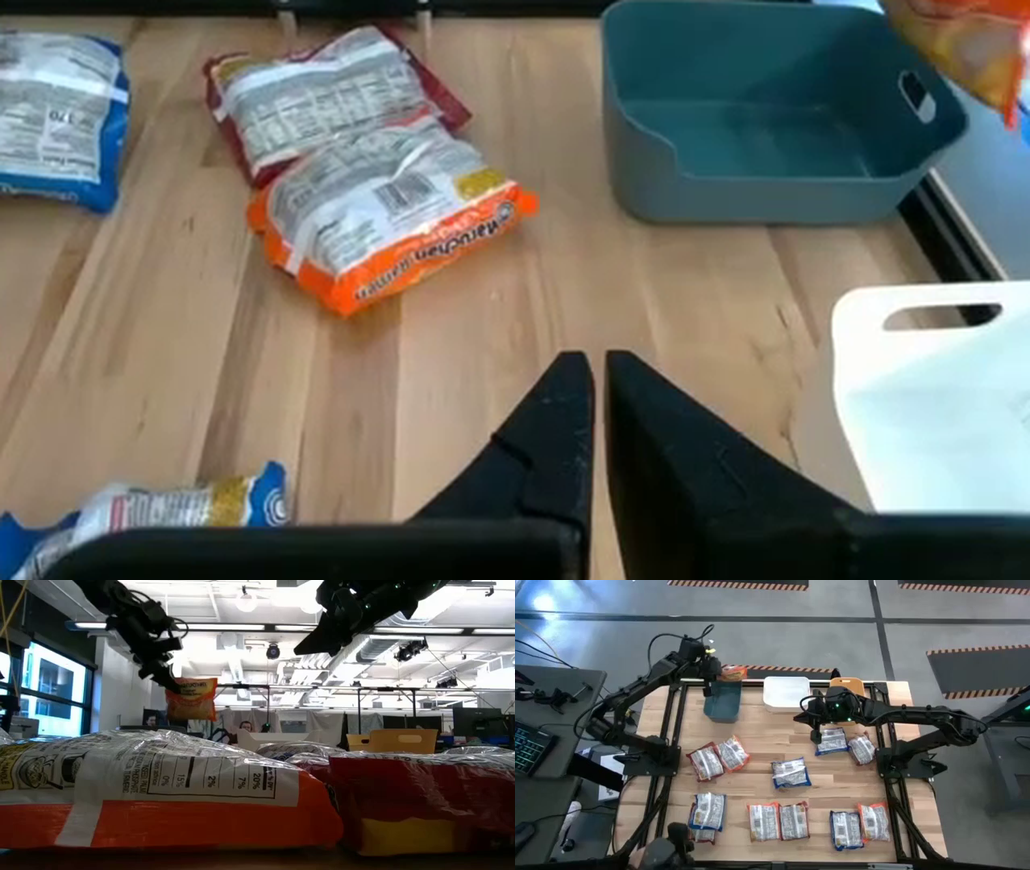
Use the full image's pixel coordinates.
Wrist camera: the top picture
### How far from the camera would you say the white bin located at <1007, 389> is? [mm]
343

### How far from the camera would you say point <357, 137> is? [mm]
413

### How far from the camera would you say the orange-edged packet located at <390, 222> is? [mm]
363

### How far from the camera would you say the teal bin located at <782, 140> is? [mm]
478

### How far from the camera would you say point <430, 183> is? [mm]
381

### How far from the camera would you say point <739, 56> is? [mm]
462

